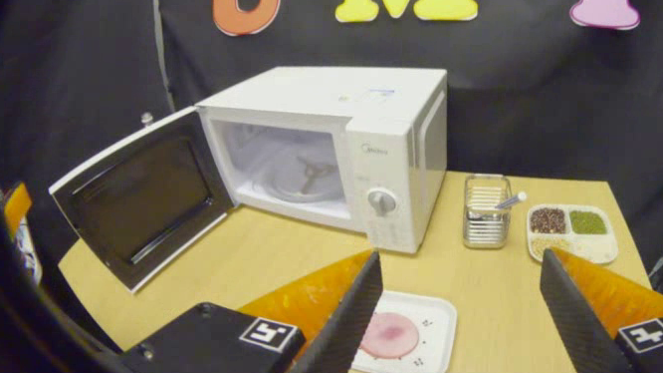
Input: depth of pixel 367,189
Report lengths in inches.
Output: 16.6 inches
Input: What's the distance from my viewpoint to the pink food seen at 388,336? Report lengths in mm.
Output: 341 millimeters
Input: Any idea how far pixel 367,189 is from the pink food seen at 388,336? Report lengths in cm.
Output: 21.7 centimeters
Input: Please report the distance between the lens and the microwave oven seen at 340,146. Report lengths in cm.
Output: 42.8 centimeters
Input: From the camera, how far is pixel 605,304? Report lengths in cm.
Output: 7.1 centimeters
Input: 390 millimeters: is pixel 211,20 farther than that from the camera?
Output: Yes
